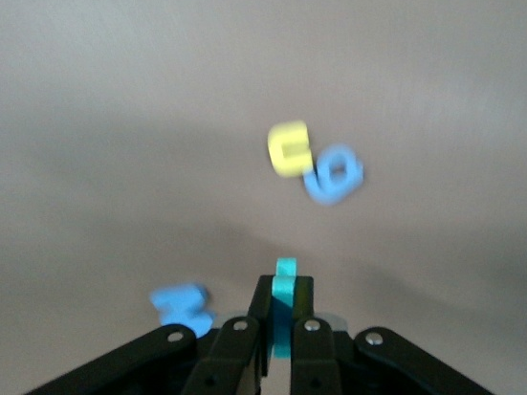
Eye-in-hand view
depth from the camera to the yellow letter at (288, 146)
Somewhere near 8 inches.

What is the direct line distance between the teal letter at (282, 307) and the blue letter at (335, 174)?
Just about 4 inches.

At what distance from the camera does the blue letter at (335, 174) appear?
That's 9 inches.

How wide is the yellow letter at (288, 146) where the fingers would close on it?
Around 1 inch across.

